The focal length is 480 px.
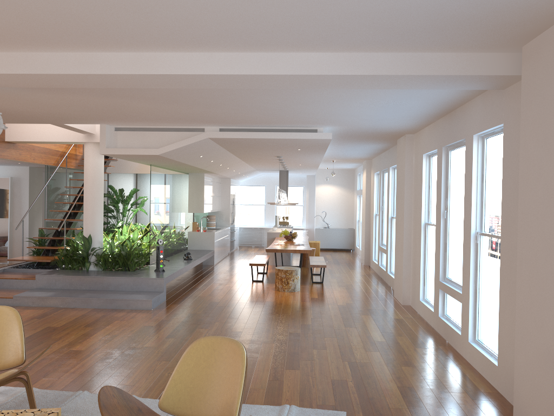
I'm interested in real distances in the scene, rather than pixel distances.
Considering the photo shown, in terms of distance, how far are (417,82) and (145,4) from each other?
2.25 metres

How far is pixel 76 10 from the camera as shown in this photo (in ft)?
9.85

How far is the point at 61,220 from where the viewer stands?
9.47m

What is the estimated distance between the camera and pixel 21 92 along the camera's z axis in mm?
5018

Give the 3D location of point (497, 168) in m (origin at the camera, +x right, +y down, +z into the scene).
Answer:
(2.11, -0.38, 4.58)

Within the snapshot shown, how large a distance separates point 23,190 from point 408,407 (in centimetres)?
1082

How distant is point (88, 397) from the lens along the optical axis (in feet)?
12.8

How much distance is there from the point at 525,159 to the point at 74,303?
6.21 metres

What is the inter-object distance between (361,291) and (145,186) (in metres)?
6.70

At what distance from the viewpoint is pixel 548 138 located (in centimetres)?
315

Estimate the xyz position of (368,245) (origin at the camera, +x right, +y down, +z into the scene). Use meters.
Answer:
(2.34, 0.97, 12.34)

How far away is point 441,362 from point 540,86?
2.91 meters

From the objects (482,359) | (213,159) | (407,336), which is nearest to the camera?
(482,359)

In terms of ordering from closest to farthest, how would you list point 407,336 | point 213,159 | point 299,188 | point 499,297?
point 499,297
point 407,336
point 213,159
point 299,188

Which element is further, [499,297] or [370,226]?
[370,226]

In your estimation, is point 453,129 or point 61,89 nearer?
point 61,89

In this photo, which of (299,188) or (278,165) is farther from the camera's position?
(299,188)

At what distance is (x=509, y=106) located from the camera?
4056mm

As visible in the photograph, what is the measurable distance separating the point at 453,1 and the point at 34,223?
11662mm

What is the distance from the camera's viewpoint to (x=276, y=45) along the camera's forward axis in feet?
11.9

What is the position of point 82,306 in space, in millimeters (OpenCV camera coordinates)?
(-2858, 1443, 7049)

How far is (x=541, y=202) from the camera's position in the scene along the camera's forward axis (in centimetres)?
323

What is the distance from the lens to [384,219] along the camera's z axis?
34.9 feet
